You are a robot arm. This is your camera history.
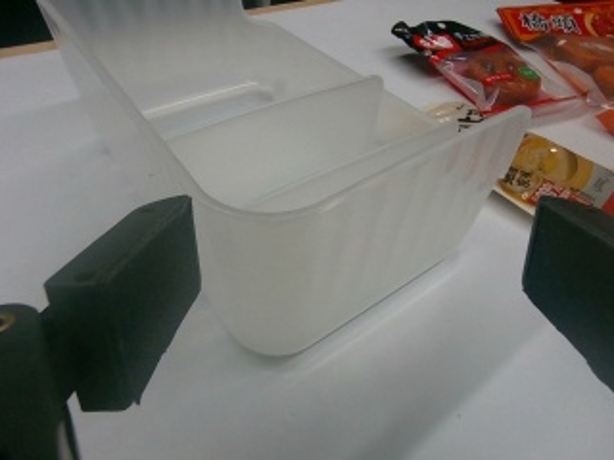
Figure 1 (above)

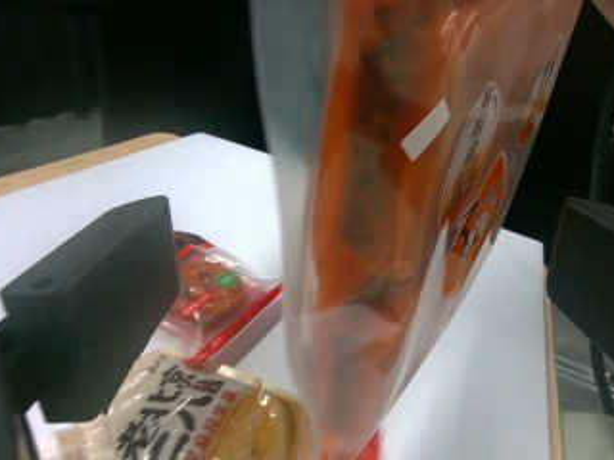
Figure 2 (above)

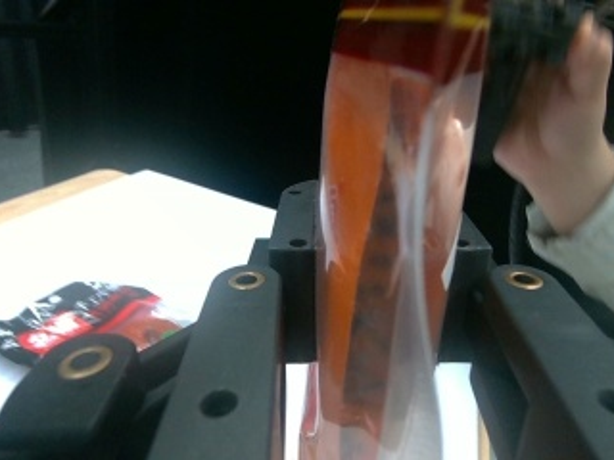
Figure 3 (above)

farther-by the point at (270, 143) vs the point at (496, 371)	1080 mm
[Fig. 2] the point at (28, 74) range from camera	2087 mm
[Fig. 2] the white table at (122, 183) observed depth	476 mm
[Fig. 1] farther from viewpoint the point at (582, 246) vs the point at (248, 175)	the point at (248, 175)
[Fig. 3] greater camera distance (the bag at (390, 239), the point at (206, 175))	the point at (206, 175)
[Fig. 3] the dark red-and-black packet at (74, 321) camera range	331 mm
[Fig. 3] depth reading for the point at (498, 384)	74 mm
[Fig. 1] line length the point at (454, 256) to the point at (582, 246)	140 mm
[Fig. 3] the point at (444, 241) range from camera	69 mm
